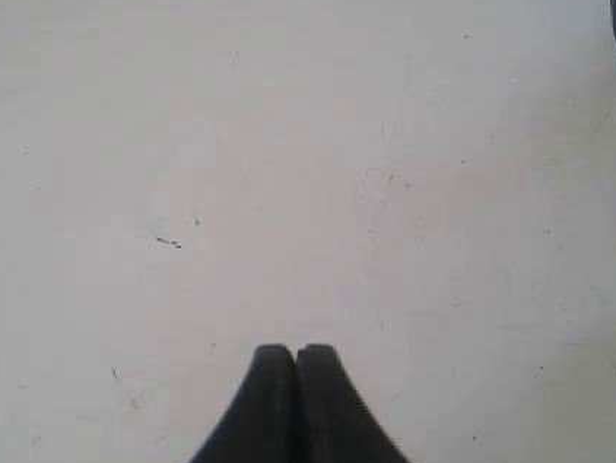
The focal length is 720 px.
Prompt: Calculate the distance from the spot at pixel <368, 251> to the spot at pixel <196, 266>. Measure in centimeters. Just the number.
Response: 7.5

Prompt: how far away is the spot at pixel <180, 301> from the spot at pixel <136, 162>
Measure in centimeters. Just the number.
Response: 9.8

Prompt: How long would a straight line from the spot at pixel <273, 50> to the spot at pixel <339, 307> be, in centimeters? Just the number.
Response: 20.4

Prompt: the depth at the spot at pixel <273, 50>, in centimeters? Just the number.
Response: 43.4

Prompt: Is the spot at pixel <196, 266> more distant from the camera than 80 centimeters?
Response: no

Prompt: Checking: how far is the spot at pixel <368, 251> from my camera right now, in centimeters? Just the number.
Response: 31.1

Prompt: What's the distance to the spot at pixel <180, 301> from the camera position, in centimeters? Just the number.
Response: 29.6

